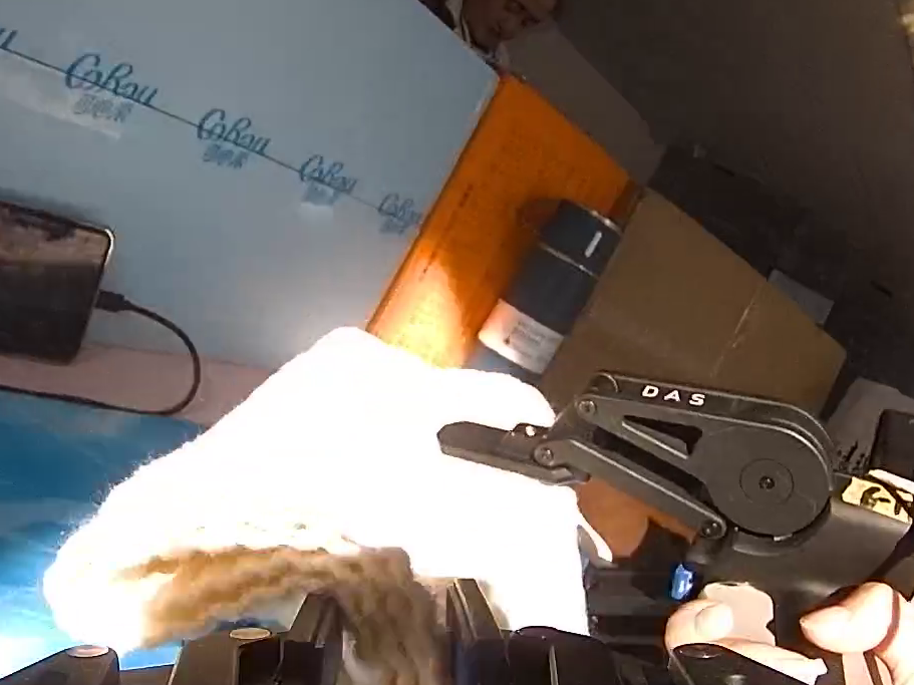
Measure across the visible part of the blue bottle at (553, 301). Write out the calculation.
Physical size ≈ 6.5 cm
Opposite edges: (511, 277), (579, 316)
Size in the image = √((579 − 511)² + (316 − 277)²) = 78 px
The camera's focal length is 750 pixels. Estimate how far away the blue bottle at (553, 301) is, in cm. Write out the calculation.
Distance from the camera = focal length × physical size / size in the image = 750 × 6.5 / 78 = 62.5 cm
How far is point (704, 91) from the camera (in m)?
4.141
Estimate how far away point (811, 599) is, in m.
0.209
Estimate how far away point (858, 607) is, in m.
0.194
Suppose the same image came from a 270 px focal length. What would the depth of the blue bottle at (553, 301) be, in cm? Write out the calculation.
Distance from the camera = focal length × physical size / size in the image = 270 × 6.5 / 78 = 22.5 cm
